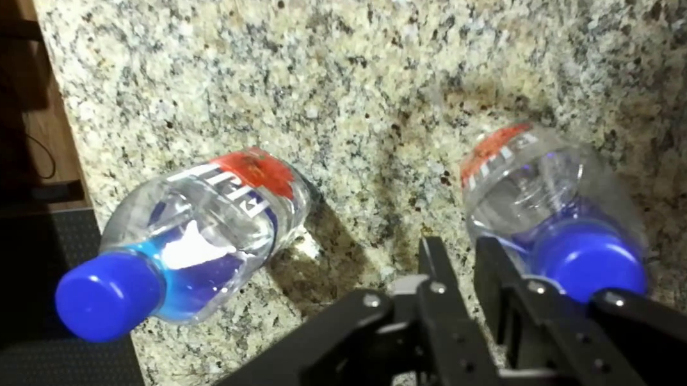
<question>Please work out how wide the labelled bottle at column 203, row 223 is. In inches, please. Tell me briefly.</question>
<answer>Approximately 2.5 in.</answer>
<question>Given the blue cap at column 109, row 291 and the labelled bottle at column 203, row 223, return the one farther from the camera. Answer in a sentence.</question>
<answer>The labelled bottle is the farther one.</answer>
